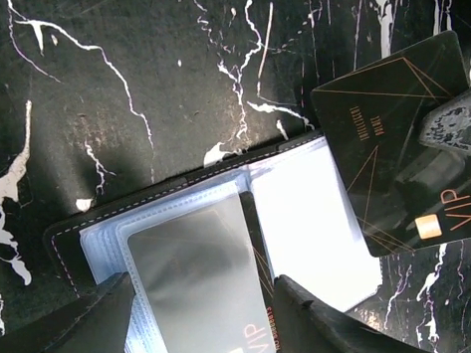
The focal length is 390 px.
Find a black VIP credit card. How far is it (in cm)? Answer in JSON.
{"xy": [417, 196], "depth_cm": 16.7}
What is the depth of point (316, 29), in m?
0.17
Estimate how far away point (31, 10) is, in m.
0.12
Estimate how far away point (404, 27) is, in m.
0.18
